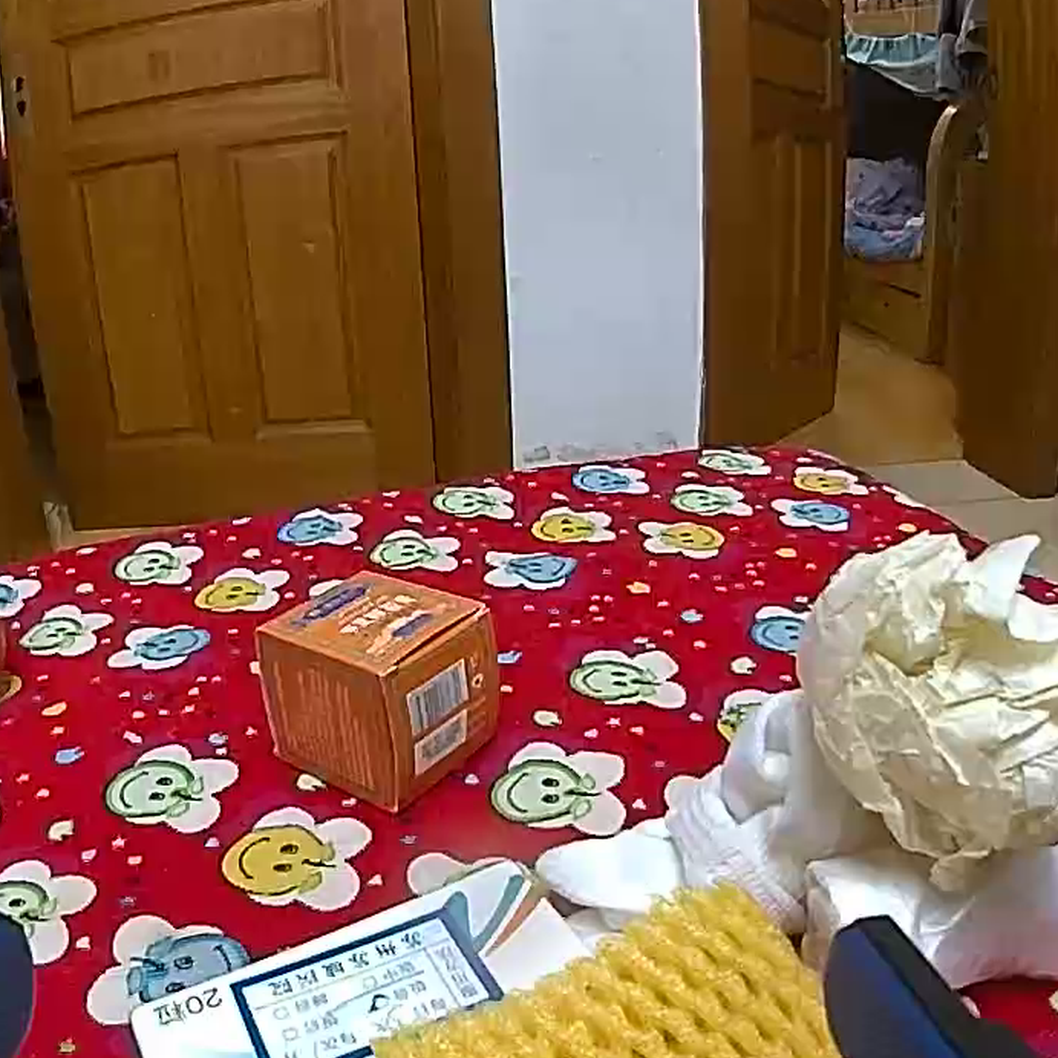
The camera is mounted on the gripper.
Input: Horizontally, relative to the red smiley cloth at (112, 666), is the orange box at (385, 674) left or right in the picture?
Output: right
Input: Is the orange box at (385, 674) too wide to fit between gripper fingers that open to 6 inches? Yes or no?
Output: No
